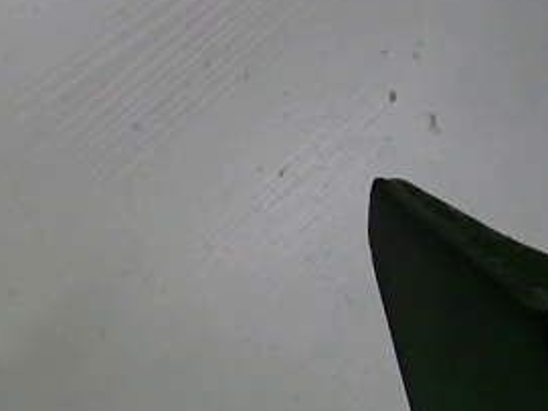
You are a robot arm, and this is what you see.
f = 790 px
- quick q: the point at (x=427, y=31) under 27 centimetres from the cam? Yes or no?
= No.
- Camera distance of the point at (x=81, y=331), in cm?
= 34.5
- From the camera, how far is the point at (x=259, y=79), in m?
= 0.364
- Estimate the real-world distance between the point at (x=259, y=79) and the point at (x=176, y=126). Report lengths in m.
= 0.045
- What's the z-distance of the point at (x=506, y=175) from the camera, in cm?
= 43.2
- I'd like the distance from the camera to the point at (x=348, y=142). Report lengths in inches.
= 15.3
